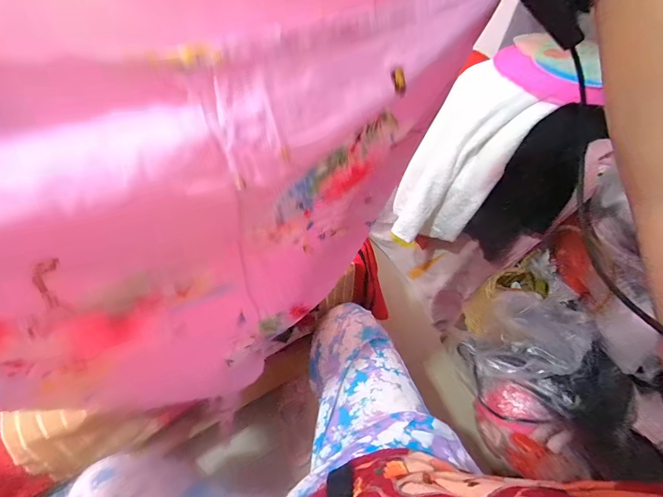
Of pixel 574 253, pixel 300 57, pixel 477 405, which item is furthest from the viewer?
pixel 477 405

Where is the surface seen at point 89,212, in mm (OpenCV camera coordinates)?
(-119, -17, 169)

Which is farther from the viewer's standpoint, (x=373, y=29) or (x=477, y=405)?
(x=477, y=405)

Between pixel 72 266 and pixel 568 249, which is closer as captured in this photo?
pixel 72 266

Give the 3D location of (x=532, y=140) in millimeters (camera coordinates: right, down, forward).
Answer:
(362, -195, 620)

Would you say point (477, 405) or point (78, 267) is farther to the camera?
point (477, 405)

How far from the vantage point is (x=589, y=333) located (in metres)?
0.676

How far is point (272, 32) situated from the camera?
19.0cm

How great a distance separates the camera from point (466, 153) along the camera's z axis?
0.699m

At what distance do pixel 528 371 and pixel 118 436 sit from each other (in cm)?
76.4

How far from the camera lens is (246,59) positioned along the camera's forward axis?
0.186m

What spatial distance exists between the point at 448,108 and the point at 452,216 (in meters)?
0.240

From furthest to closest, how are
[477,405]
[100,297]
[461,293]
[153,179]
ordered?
1. [461,293]
2. [477,405]
3. [100,297]
4. [153,179]

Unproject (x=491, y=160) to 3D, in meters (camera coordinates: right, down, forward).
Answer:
(0.320, -0.176, 0.686)

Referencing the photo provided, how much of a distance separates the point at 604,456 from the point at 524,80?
0.736m

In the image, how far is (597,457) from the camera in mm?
658

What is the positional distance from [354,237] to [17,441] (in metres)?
0.543

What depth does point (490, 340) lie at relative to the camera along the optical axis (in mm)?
766

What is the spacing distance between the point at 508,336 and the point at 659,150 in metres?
0.558

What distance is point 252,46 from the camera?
0.611 ft

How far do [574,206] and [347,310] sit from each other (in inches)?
18.10

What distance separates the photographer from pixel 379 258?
136.2cm

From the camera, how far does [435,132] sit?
2.490ft
